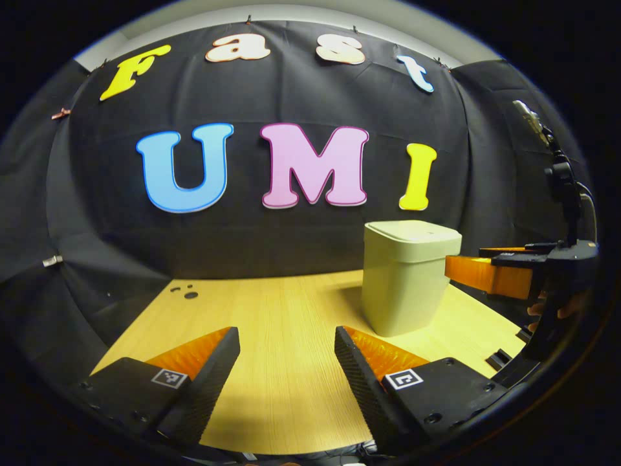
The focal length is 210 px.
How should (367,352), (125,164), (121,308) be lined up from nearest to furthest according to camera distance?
(367,352), (125,164), (121,308)

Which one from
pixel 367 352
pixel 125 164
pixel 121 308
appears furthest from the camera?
pixel 121 308

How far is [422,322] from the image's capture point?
0.45 metres

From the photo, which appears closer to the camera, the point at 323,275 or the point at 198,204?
the point at 198,204

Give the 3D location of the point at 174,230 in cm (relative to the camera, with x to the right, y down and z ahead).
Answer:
(-46.7, -1.2, 60.8)

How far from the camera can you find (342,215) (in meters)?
0.71

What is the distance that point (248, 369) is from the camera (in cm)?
33.2

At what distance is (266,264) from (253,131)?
1.743ft

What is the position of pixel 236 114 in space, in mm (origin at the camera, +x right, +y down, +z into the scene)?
(-219, -430, 524)

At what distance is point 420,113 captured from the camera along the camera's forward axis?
0.59 metres

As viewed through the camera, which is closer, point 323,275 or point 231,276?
point 231,276

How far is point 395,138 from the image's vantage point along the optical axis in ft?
2.04

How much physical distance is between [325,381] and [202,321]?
38.2 cm

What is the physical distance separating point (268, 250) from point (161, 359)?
655 millimetres

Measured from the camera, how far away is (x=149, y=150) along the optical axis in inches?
18.66

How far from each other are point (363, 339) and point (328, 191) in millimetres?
602

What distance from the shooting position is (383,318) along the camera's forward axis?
0.45 m

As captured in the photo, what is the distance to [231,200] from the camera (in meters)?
0.62

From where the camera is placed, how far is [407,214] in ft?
2.37

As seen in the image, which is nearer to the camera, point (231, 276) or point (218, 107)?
point (218, 107)

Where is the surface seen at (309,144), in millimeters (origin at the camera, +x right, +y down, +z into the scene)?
(4, -321, 610)

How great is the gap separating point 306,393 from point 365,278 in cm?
37.4

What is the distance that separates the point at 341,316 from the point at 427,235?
0.35m
